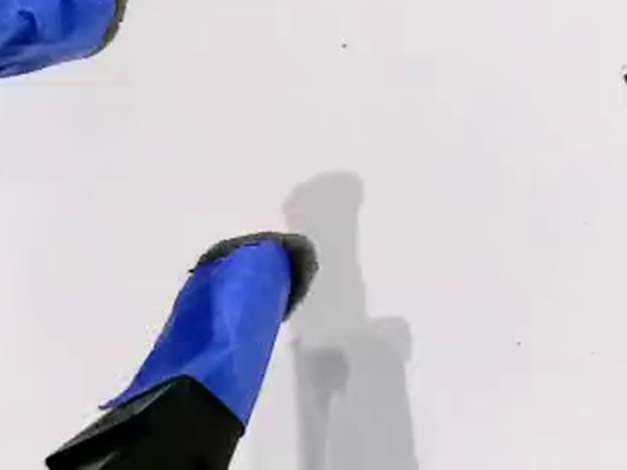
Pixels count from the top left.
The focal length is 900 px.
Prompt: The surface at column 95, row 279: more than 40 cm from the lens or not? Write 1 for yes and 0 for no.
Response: 0

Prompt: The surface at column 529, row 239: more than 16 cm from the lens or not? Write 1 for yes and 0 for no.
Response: 0

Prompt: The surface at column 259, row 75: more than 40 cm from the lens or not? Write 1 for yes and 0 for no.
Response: 0

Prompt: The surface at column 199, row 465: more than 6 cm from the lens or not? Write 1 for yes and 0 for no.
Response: 1

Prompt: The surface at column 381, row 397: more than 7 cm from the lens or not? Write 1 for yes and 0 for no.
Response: 1

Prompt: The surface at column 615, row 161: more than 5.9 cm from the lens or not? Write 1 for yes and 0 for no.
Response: 1

